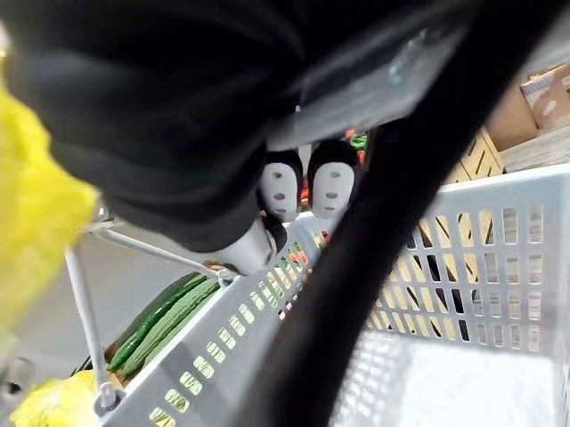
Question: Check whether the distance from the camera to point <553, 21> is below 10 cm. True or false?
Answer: True

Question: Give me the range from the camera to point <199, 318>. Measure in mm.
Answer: 253 mm

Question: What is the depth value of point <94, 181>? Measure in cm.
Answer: 6.0 cm

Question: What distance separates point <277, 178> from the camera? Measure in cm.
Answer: 9.2 cm

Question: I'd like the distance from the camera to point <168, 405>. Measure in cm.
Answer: 21.9 cm

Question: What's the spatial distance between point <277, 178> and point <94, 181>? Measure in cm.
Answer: 5.2 cm

